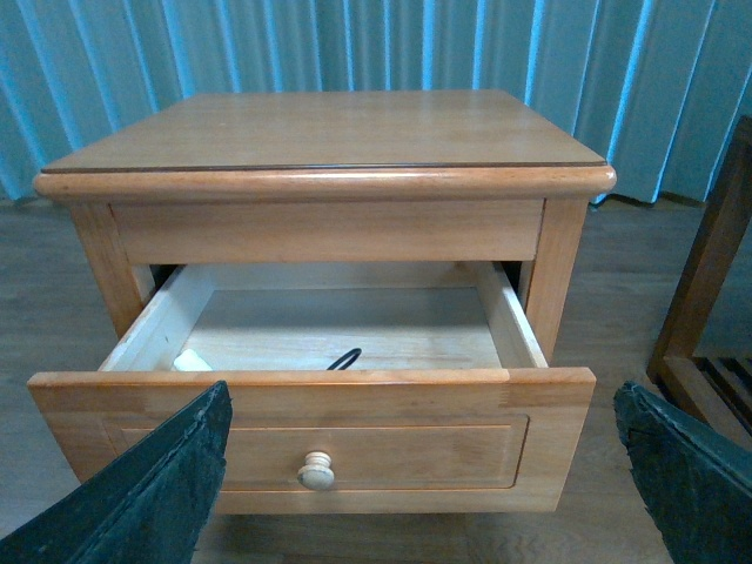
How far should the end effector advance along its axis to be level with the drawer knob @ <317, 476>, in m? 0.139 metres
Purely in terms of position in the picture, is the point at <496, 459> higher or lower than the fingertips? lower
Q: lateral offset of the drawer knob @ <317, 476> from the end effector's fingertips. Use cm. 4.9 centimetres to the left
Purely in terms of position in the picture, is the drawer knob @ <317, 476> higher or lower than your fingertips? lower
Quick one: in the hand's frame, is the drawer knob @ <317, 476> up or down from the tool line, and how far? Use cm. 20.6 centimetres down
